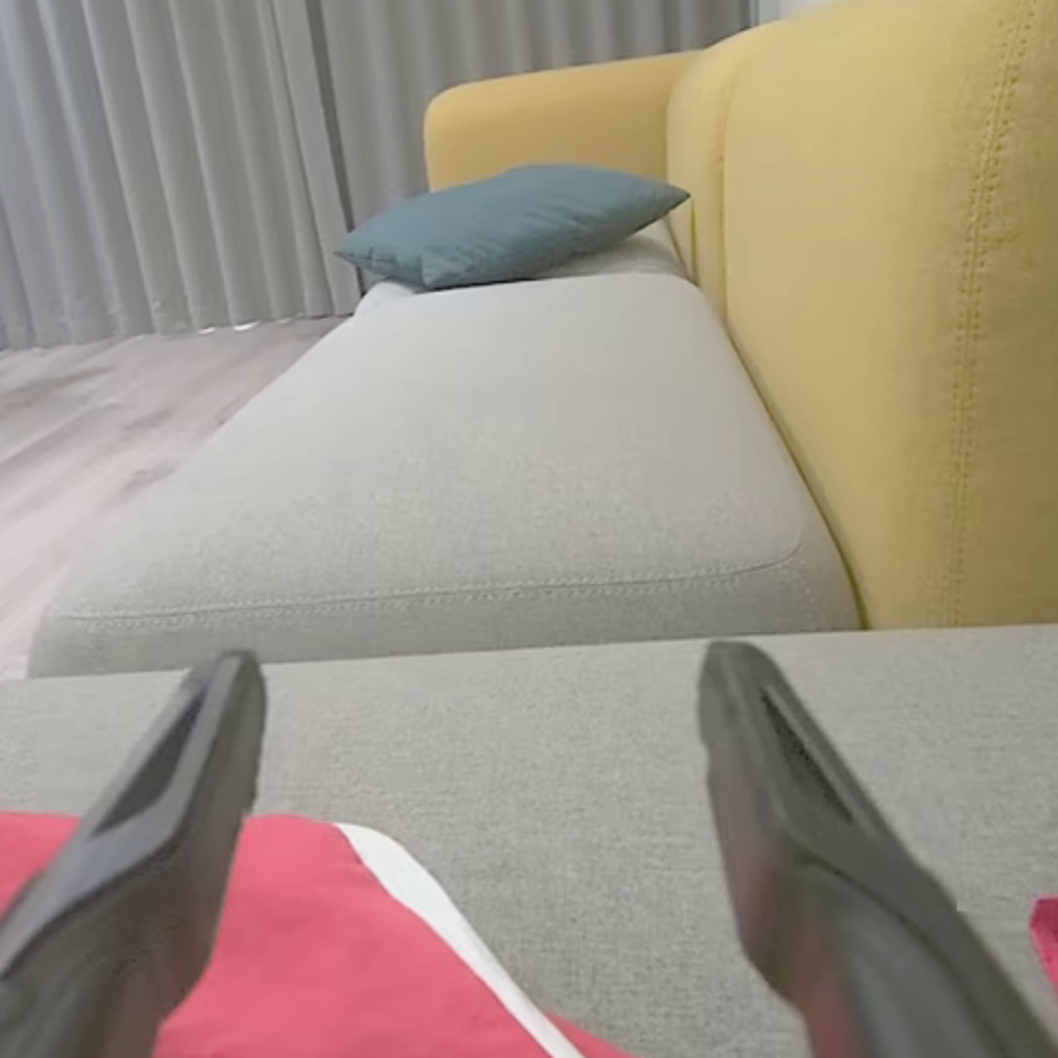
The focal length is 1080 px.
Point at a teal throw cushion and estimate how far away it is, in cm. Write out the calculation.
Pixel: (499, 229)
Edges: (364, 268), (656, 182)
Apparent span = √((656 − 364)² + (268 − 182)²) = 304 px
True span ≈ 50.6 cm
Distance from the camera = focal length × true span ÷ apparent span = 1080 × 50.6 ÷ 304 = 179.8 cm
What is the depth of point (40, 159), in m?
3.79
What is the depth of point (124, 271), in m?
3.92
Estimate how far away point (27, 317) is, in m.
4.04
